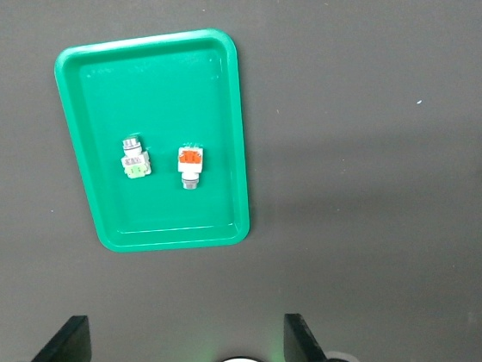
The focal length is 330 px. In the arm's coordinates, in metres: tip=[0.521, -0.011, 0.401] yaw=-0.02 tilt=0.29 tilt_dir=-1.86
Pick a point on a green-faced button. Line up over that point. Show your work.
Green-faced button: pixel (135, 161)
Going straight down, the gripper lands at: (222, 158)
Offset right in the image ≈ -0.134 m
Offset up in the image ≈ 0.002 m
Image right, in the arm's axes = (cos(yaw), sin(yaw)) = (cos(-0.02), sin(-0.02)) = (1.000, -0.020)
Image up, in the arm's axes = (-sin(yaw), cos(yaw)) = (0.020, 1.000)
Move = offset right * image right + offset up * image up = -0.134 * (1.000, -0.020) + 0.002 * (0.020, 1.000) = (-0.134, 0.005) m
New position = tip + move = (0.521, -0.011) + (-0.134, 0.005) = (0.387, -0.006) m
Distance to move = sqrt((-0.134)^2 + 0.005^2) = 0.134 m
Lined up already (within 0.02 m)? 0.134 >= 0.02, so no
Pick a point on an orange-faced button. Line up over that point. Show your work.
Orange-faced button: pixel (190, 165)
Going straight down, the gripper lands at: (222, 158)
Offset right in the image ≈ -0.047 m
Offset up in the image ≈ -0.003 m
Image right, in the arm's axes = (cos(yaw), sin(yaw)) = (cos(-0.02), sin(-0.02)) = (1.000, -0.020)
Image up, in the arm's axes = (-sin(yaw), cos(yaw)) = (0.020, 1.000)
Move = offset right * image right + offset up * image up = -0.047 * (1.000, -0.020) + (-0.003) * (0.020, 1.000) = (-0.047, -0.002) m
New position = tip + move = (0.521, -0.011) + (-0.047, -0.002) = (0.474, -0.013) m
Distance to move = sqrt((-0.047)^2 + (-0.002)^2) = 0.047 m
Lined up already (within 0.02 m)? 0.047 >= 0.02, so no
